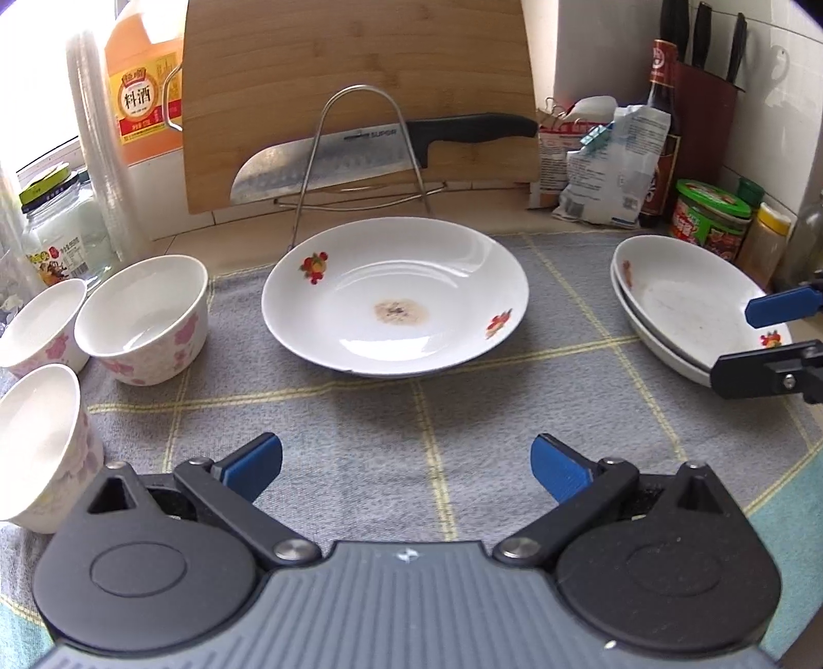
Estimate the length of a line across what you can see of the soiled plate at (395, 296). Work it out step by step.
Real span ≈ 17.7 cm
Edges: (262, 296), (528, 296)
Apparent span = 528 - 262 = 266 px
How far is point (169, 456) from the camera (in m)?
0.193
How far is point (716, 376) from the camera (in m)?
0.118
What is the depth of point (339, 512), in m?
0.174
